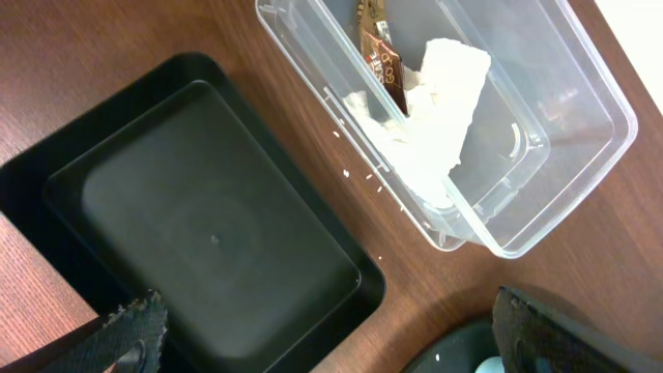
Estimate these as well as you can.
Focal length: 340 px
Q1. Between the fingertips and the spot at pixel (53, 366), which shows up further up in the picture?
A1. the fingertips

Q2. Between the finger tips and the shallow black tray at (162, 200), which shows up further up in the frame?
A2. the shallow black tray at (162, 200)

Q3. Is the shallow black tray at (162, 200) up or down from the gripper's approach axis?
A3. down

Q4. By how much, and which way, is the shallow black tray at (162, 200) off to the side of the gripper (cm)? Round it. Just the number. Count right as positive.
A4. -15

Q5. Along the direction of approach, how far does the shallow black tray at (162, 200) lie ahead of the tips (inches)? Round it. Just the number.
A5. 8

